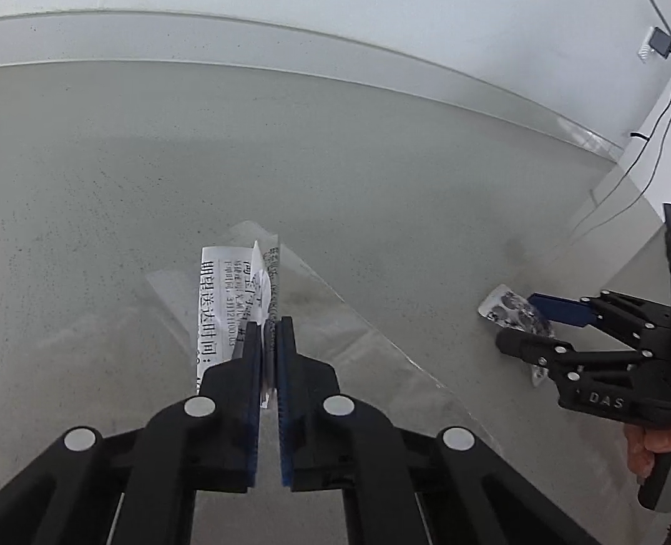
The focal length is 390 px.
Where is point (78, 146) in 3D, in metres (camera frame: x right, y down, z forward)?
(-0.172, -0.084, 0.207)

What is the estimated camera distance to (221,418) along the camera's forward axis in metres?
0.071

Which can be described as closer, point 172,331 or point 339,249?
point 172,331

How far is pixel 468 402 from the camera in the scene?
20.8cm

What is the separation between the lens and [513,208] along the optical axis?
379mm

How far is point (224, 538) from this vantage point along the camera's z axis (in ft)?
0.402

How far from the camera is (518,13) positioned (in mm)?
421

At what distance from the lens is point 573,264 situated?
0.368 meters

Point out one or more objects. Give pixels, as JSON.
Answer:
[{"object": "paper slip", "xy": [218, 300]}]

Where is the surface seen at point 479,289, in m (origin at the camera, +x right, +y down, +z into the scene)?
(0.107, 0.014, 0.272)

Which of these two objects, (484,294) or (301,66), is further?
(301,66)

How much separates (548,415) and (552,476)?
1.74 inches

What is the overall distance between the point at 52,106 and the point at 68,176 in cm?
9.1

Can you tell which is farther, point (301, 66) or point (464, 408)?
point (301, 66)

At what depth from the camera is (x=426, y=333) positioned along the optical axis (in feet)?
0.746

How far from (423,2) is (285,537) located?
1.666 ft

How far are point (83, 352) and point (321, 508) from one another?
0.414 feet

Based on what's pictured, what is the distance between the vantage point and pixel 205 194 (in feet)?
0.744
